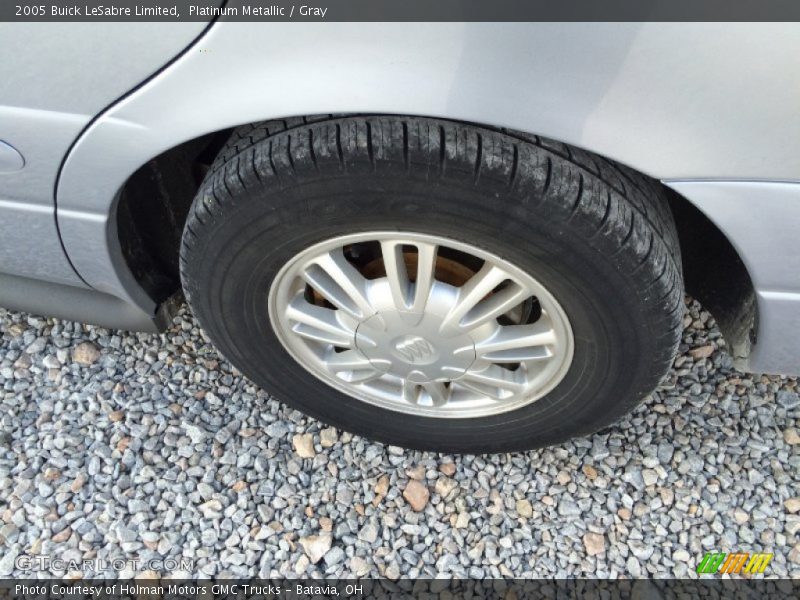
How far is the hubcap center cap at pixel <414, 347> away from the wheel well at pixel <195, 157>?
roughly 0.39 m
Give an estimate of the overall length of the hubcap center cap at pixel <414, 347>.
Somewhere around 0.16 m.
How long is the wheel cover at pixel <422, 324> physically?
I'd put the wheel cover at pixel <422, 324> at 0.41 m.
